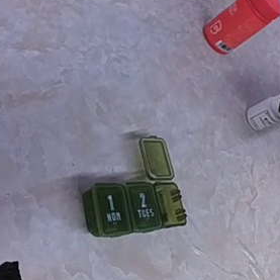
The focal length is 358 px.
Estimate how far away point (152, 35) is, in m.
0.422
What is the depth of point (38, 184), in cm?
25.3
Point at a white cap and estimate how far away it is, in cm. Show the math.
Position in the image: (263, 113)
Endpoints: (262, 101), (274, 124)
Size in the image = √((274 - 262)² + (124 - 101)²) = 26 px
Physical size ≈ 3.3 cm
Distance from the camera = focal length · physical size / size in the image = 358 · 3.3 / 26 = 45.4 cm
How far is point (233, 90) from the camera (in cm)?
48.1
